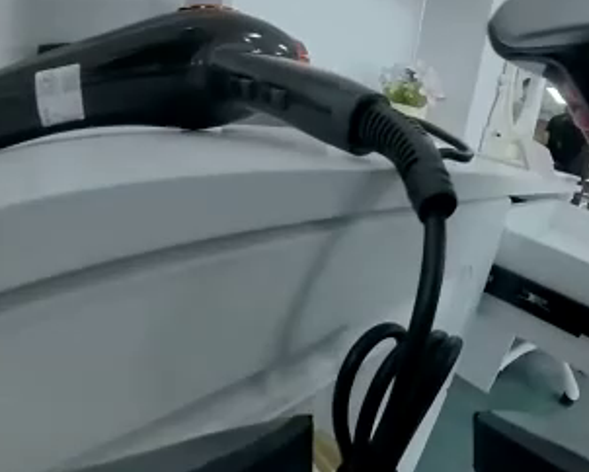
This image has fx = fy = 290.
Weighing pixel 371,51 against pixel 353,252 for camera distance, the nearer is pixel 353,252.
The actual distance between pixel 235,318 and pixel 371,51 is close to 93.1 centimeters.
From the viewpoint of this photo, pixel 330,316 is 10.7 centimeters away.
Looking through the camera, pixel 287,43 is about 22.5 centimeters away.
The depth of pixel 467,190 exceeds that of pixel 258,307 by 5.3 centimeters.
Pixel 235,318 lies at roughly 8.4 centimeters from the camera.
